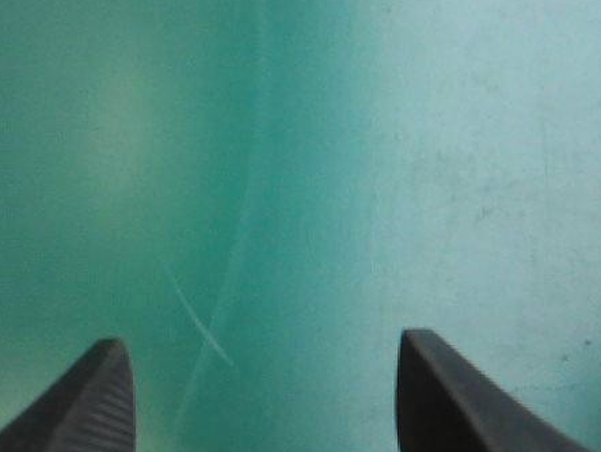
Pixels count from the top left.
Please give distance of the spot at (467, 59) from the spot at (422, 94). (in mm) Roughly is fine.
34
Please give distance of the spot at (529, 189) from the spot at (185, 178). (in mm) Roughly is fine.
179
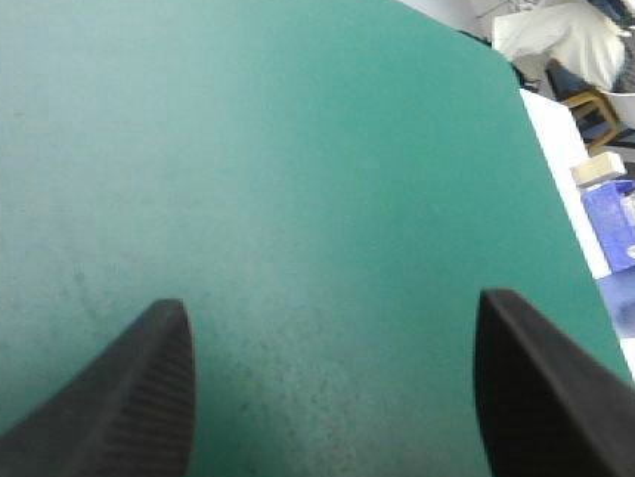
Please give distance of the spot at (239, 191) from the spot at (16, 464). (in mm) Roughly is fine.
331
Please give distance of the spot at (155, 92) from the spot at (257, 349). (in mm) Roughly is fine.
141
